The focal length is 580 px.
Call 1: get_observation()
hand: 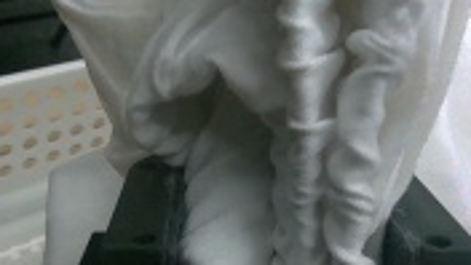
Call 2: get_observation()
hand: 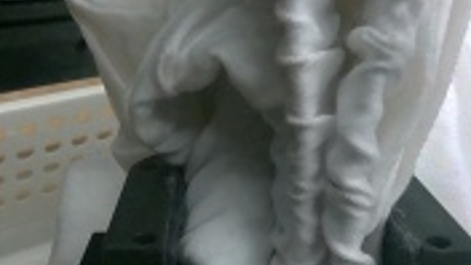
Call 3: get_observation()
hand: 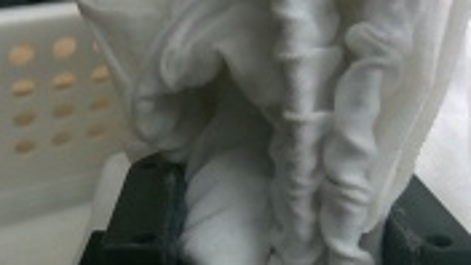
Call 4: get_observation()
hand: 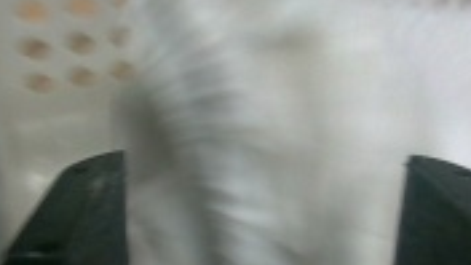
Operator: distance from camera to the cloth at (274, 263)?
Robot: 14.9 cm.
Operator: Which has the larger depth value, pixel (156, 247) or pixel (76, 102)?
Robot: Pixel (76, 102).
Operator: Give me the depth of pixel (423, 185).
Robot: 9.4 cm.
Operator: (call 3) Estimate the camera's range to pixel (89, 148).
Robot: 24.4 cm.
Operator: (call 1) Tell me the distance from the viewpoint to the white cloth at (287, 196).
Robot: 7.9 cm.
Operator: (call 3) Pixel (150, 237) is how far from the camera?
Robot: 7.8 cm.
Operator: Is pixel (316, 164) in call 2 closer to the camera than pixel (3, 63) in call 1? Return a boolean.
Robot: True
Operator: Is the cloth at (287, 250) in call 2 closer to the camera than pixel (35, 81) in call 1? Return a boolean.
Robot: True
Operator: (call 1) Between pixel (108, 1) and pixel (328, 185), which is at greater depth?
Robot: Pixel (108, 1).
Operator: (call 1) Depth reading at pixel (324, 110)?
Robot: 7.5 cm.
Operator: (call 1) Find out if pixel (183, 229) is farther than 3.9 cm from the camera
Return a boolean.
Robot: True
